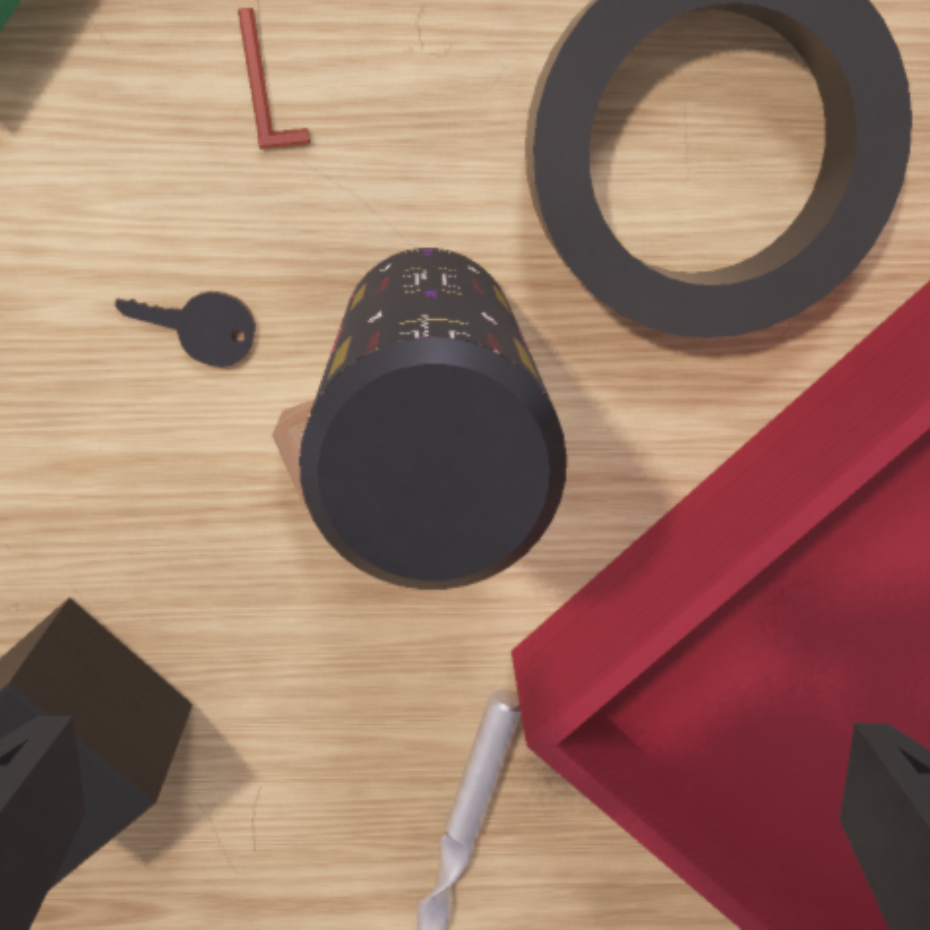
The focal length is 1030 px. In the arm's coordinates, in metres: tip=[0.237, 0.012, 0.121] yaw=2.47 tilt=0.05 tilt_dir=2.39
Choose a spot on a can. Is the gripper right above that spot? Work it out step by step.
Can: pixel (431, 429)
Spot straight below the gripper: (447, 523)
Gap right in the image ≈ -0.003 m
Gap up in the image ≈ 0.020 m
Image right, in the arm's axes = (cos(yaw), sin(yaw)) = (cos(2.47), sin(2.47)) = (-0.783, 0.622)
Image up, in the arm's axes = (-sin(yaw), cos(yaw)) = (-0.622, -0.783)
Move = gap right · image right + gap up · image up = -0.003 · (-0.783, 0.622) + 0.020 · (-0.622, -0.783) = (-0.010, -0.018) m
Target = tip + move = (0.237, 0.012) + (-0.010, -0.018) = (0.227, -0.006) m
Length of the move = √((-0.010)² + (-0.018)²) = 0.021 m
Lined up (within 0.02 m)? 0.021 ≥ 0.02, so no
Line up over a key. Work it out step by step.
Key: pixel (203, 325)
Spot straight below the gripper: (447, 523)
Gap right in the image ≈ -0.071 m
Gap up in the image ≈ 0.012 m
Image right, in the arm's axes = (cos(yaw), sin(yaw)) = (cos(2.47), sin(2.47)) = (-0.783, 0.622)
Image up, in the arm's axes = (-sin(yaw), cos(yaw)) = (-0.622, -0.783)
Move = gap right · image right + gap up · image up = -0.071 · (-0.783, 0.622) + 0.012 · (-0.622, -0.783) = (0.048, -0.054) m
Target = tip + move = (0.237, 0.012) + (0.048, -0.054) = (0.285, -0.042) m
Length of the move = √(0.048² + (-0.054)²) = 0.072 m
Already lined up (within 0.02 m)? 0.072 ≥ 0.02, so no
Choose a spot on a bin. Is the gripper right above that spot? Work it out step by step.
Bin: pixel (860, 588)
Spot straight below the gripper: (447, 523)
Gap right in the image ≈ 0.149 m
Gap up in the image ≈ -0.082 m
Image right, in the arm's axes = (cos(yaw), sin(yaw)) = (cos(2.47), sin(2.47)) = (-0.783, 0.622)
Image up, in the arm's axes = (-sin(yaw), cos(yaw)) = (-0.622, -0.783)
Move = gap right · image right + gap up · image up = 0.149 · (-0.783, 0.622) + (-0.082) · (-0.622, -0.783) = (-0.066, 0.157) m
Target = tip + move = (0.237, 0.012) + (-0.066, 0.157) = (0.171, 0.169) m
Length of the move = √((-0.066)² + 0.157²) = 0.170 m
Lined up (within 0.02 m)? 0.170 ≥ 0.02, so no
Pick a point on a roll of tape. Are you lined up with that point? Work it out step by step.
Roll of tape: pixel (834, 203)
Spot straight below the gripper: (447, 523)
Gap right in the image ≈ 0.116 m
Gap up in the image ≈ 0.051 m
Image right, in the arm's axes = (cos(yaw), sin(yaw)) = (cos(2.47), sin(2.47)) = (-0.783, 0.622)
Image up, in the arm's axes = (-sin(yaw), cos(yaw)) = (-0.622, -0.783)
Move = gap right · image right + gap up · image up = 0.116 · (-0.783, 0.622) + 0.051 · (-0.622, -0.783) = (-0.123, 0.032) m
Target = tip + move = (0.237, 0.012) + (-0.123, 0.032) = (0.114, 0.044) m
Length of the move = √((-0.123)² + 0.032²) = 0.127 m
Lined up (within 0.02 m)? 0.127 ≥ 0.02, so no
